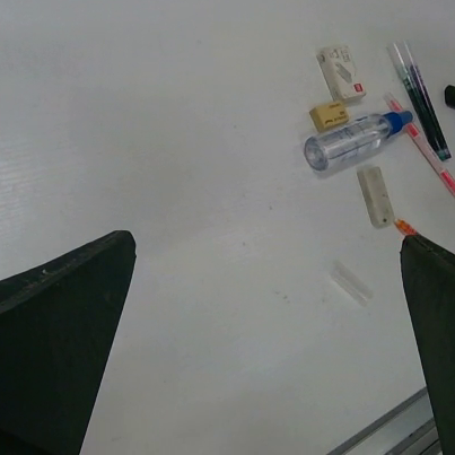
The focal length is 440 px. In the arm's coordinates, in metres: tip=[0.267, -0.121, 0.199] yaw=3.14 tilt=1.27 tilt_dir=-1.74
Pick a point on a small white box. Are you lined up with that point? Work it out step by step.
Small white box: at (337, 64)
Spot straight below the gripper: (147, 295)
Error right in the image ≈ 0.151 m
Error up in the image ≈ 0.222 m
Image right, in the arm's axes = (cos(yaw), sin(yaw)) = (cos(3.14), sin(3.14)) = (-1.000, 0.002)
Image up, in the arm's axes = (-sin(yaw), cos(yaw)) = (-0.002, -1.000)
Move = error right · image right + error up · image up = 0.151 · (-1.000, 0.002) + 0.222 · (-0.002, -1.000) = (-0.151, -0.222) m
New position = tip + move = (0.267, -0.121) + (-0.151, -0.222) = (0.116, -0.343) m
Length of the move = √((-0.151)² + (-0.222)²) = 0.268 m
Lined up (within 0.02 m)? 0.268 ≥ 0.02, so no
